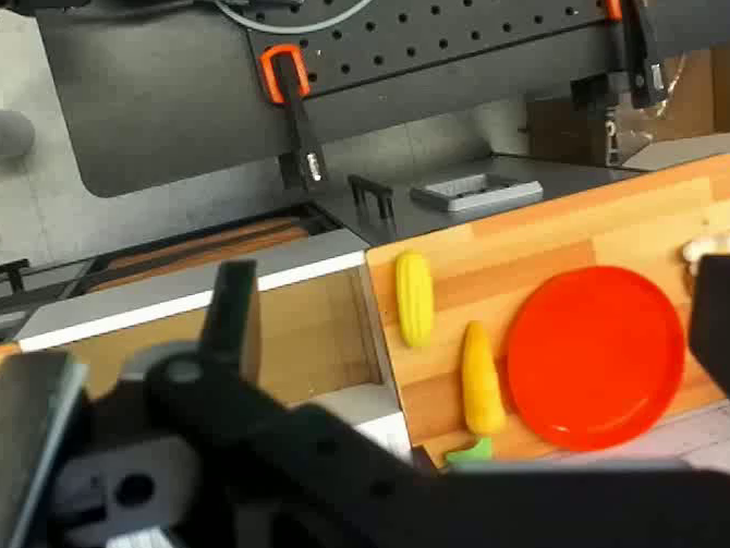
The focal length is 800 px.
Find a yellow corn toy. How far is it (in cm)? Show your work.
Location: (414, 299)
Edge pixels: (411, 250), (419, 347)
Size in the image = √((419 − 411)² + (347 − 250)²) = 97 px
Real size ≈ 9.1 cm
Distance = focal length × real size / size in the image = 800 × 9.1 / 97 = 75.1 cm
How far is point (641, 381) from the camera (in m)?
0.80
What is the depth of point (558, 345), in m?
0.78
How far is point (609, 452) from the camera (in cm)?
79.4
